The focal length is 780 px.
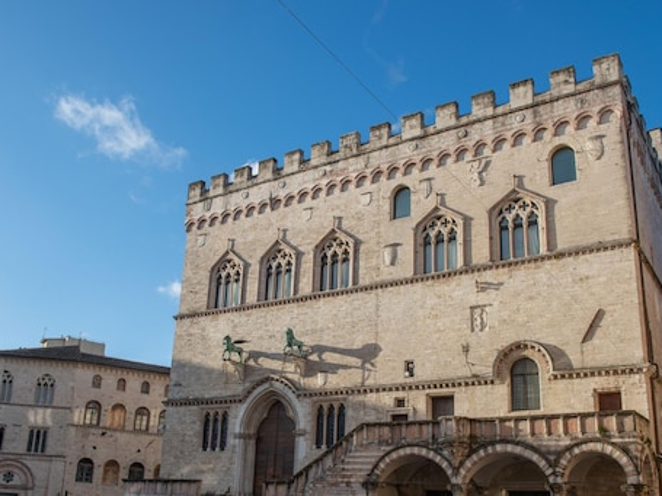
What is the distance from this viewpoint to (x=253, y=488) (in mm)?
28223

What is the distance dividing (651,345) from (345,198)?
1210 cm

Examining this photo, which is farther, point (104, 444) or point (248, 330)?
point (104, 444)

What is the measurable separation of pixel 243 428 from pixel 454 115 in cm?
1361

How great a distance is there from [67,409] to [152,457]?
5.97 m

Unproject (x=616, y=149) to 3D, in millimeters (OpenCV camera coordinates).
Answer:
(8586, -2980, 23661)

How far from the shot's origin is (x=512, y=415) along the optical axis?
74.0 feet

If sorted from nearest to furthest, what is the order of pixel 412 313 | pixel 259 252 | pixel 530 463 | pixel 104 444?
pixel 530 463 → pixel 412 313 → pixel 259 252 → pixel 104 444

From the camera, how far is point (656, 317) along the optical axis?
23.9m

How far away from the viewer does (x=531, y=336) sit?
23318 millimetres

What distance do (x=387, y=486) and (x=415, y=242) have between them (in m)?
8.53

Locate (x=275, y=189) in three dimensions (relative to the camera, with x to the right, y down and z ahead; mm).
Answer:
(-2256, -2372, 31690)

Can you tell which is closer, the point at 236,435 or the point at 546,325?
the point at 546,325

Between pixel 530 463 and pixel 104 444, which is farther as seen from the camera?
pixel 104 444

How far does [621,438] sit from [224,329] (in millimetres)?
16383

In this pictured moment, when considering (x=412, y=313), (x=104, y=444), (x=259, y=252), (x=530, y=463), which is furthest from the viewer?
(x=104, y=444)

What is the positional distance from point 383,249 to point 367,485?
893 cm

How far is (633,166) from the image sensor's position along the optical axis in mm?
24430

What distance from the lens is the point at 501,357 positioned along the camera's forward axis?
77.2ft

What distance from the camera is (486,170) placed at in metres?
26.1

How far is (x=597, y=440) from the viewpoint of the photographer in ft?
62.1

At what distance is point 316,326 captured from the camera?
28.2 metres

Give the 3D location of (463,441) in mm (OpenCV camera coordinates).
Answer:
(3452, 5049, 20399)
